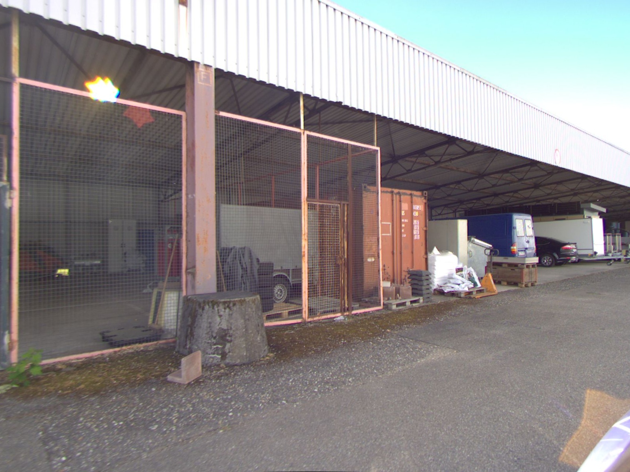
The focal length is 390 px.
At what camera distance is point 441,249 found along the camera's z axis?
11.9 m

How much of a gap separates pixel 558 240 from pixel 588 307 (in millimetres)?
12325

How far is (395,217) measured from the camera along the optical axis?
9.41 metres

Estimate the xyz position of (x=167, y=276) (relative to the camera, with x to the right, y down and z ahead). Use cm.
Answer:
(-216, 57, 572)

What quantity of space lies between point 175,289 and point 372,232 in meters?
4.63

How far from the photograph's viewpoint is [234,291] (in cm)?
632

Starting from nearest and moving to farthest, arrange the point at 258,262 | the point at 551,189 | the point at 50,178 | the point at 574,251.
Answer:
the point at 258,262 → the point at 50,178 → the point at 574,251 → the point at 551,189

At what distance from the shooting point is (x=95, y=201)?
57.0 feet

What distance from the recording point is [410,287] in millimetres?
8484

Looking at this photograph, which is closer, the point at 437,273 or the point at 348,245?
the point at 348,245

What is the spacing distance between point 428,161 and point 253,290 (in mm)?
14480

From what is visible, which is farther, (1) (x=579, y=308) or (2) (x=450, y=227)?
(2) (x=450, y=227)

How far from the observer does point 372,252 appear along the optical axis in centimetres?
877

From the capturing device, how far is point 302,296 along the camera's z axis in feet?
31.7

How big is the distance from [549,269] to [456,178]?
8.63 meters

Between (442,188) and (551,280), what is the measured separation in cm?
1447

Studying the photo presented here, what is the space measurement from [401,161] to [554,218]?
940 centimetres

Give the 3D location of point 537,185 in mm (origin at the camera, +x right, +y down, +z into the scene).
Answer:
(15192, -3311, 26800)

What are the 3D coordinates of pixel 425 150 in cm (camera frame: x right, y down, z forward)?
(485, -360, 1714)

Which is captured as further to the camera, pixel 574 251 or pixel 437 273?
pixel 574 251

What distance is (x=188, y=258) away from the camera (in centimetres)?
567

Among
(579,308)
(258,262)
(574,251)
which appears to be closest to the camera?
(258,262)

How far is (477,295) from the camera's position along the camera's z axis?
9.31 m
